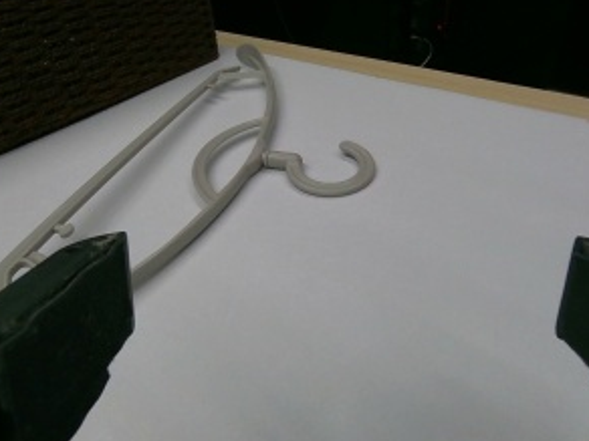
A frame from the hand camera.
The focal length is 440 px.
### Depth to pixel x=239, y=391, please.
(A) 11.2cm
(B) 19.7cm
B

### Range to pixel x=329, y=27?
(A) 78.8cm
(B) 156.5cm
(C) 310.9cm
B

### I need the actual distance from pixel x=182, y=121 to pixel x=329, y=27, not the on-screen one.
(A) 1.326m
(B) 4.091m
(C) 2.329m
A

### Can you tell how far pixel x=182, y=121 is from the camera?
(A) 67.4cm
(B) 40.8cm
B

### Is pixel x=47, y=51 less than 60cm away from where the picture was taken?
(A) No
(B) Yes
B

